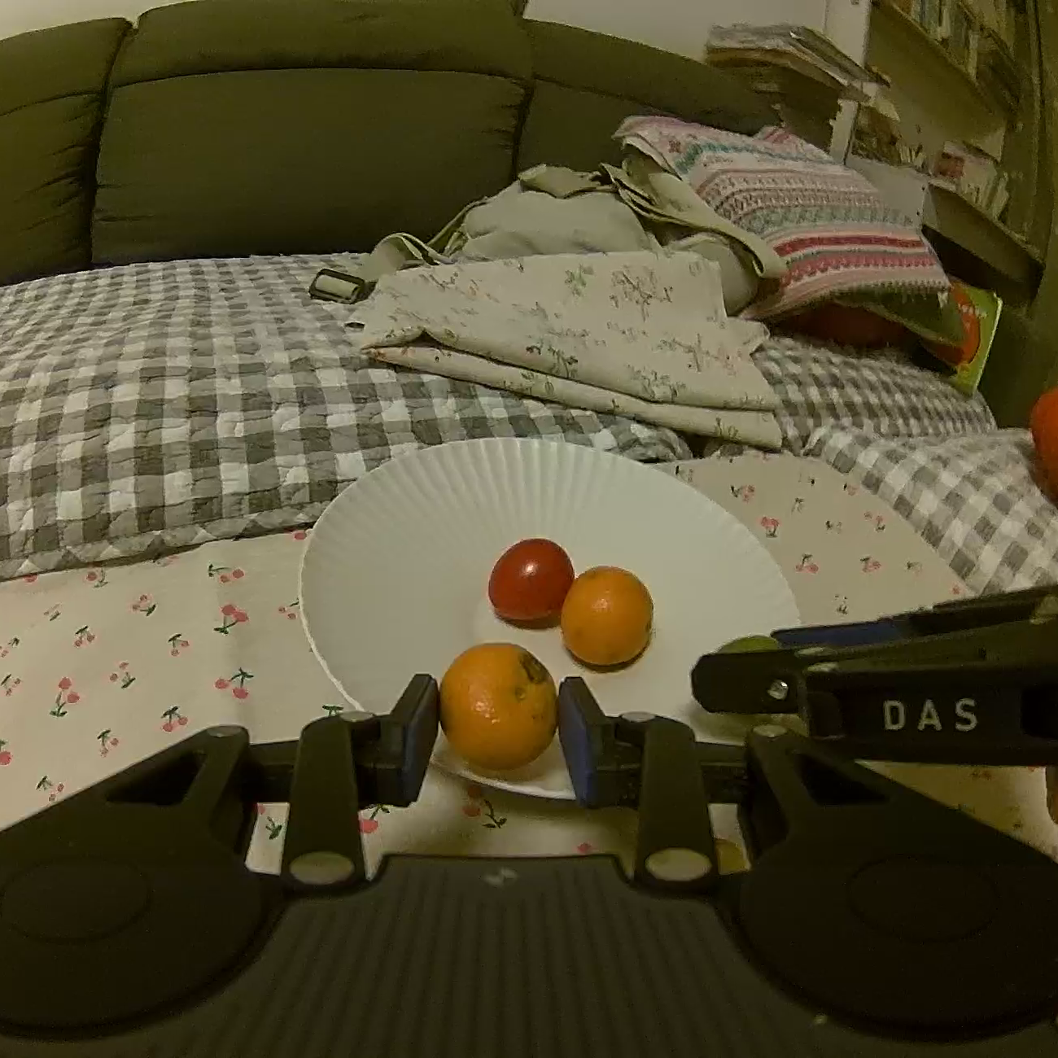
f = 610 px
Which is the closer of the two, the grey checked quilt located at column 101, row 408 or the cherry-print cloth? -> the cherry-print cloth
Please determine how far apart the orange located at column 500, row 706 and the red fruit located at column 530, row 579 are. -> 0.114 m
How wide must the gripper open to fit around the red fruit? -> 0.033 m
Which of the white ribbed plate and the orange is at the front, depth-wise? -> the orange
